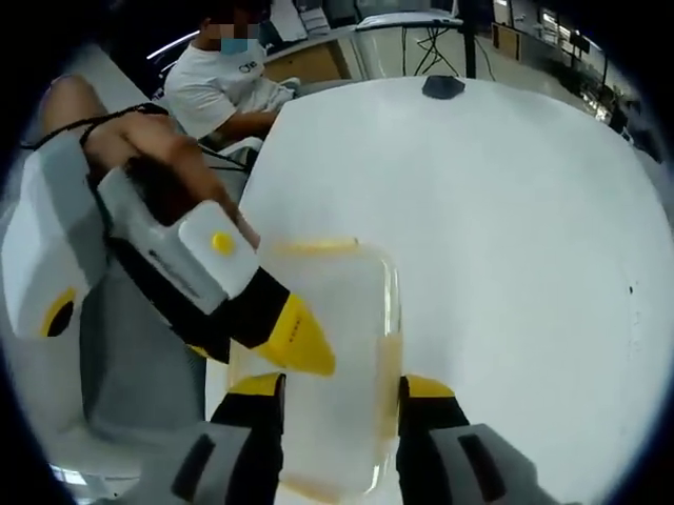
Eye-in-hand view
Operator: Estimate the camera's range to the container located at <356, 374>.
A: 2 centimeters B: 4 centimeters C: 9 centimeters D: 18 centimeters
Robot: D
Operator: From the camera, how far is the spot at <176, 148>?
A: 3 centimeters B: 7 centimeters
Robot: B
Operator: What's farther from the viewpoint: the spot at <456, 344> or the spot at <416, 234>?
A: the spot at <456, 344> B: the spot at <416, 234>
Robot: B
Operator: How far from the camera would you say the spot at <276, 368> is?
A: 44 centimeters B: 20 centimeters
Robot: B
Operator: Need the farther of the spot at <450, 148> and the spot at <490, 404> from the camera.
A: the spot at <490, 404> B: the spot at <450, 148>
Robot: B
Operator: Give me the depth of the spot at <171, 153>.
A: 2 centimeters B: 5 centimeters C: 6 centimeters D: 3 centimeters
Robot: C
